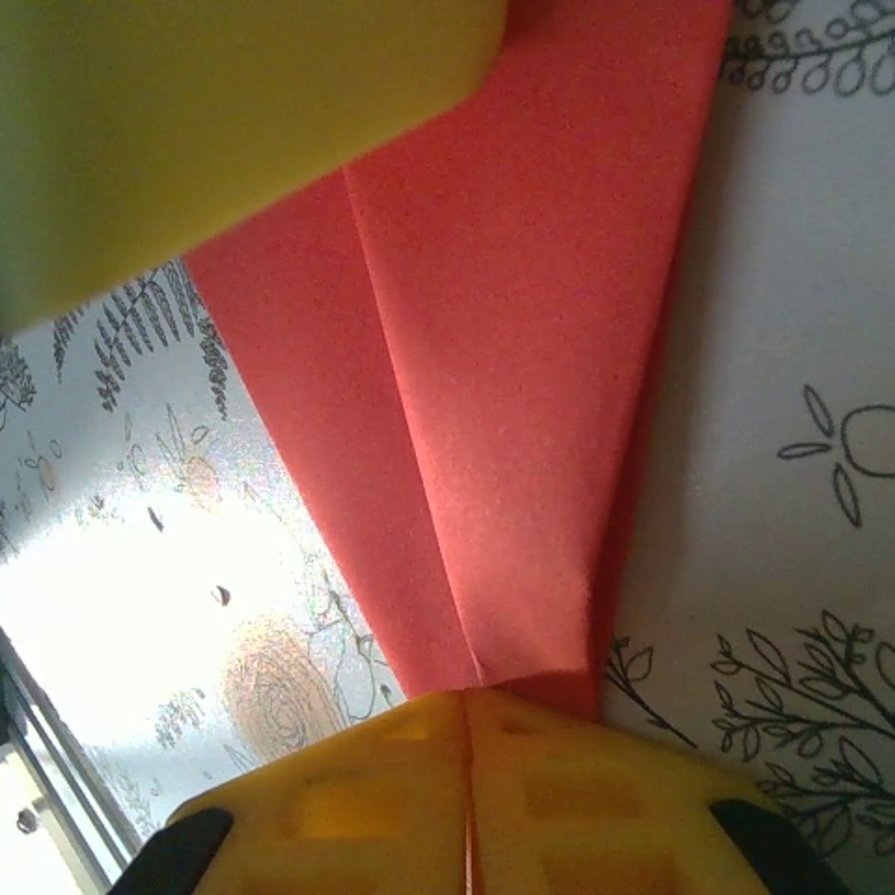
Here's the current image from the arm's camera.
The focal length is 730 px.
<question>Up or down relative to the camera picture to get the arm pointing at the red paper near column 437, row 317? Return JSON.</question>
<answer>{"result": "up"}</answer>
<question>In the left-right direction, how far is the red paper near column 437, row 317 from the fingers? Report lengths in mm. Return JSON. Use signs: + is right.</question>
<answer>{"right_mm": -4}</answer>
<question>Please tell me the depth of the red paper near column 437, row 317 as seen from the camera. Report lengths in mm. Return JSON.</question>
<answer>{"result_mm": 75}</answer>
